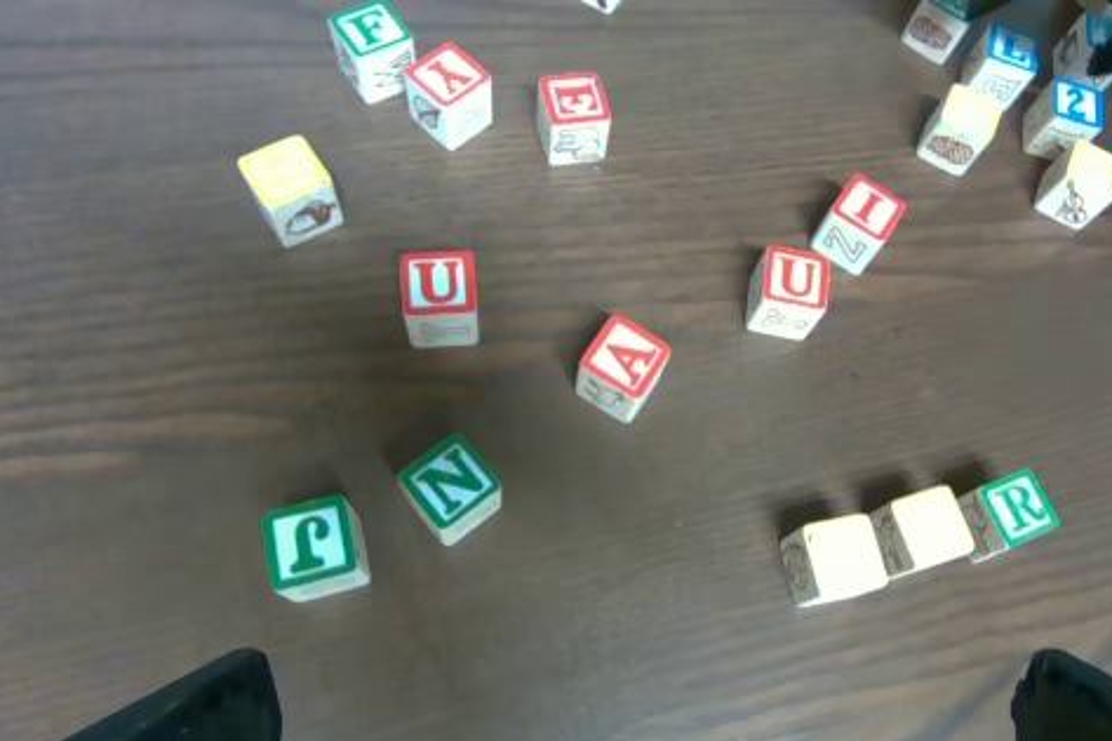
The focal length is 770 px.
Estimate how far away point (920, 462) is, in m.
0.358
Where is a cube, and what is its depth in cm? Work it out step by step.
Position in the image: (283, 168)
Edges: (262, 207), (326, 172)
Size in the image = sqrt((326 - 262)**2 + (207 - 172)**2) = 73 px
Physical size ~ 3.0 cm
Distance = focal length * physical size / size in the image = 770 * 3.0 / 73 = 31.6 cm
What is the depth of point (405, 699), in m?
0.286
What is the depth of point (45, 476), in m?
0.293
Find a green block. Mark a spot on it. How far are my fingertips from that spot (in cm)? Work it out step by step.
Where the fingertips would meet: at (632, 695), depth ~ 9.5 cm
Green block: at (450, 481), depth ~ 28.9 cm
Ahead = object depth - fingertip depth = 28.9 - 9.5 = 19.4 cm
Right of the fingertips ~ -7.1 cm
Down from the fingertips ~ -1.3 cm
Total distance = sqrt(ahead**2 + right**2 + down**2) = sqrt(19.4**2 + (-7.1)**2 + (-1.3)**2) = 20.7 cm
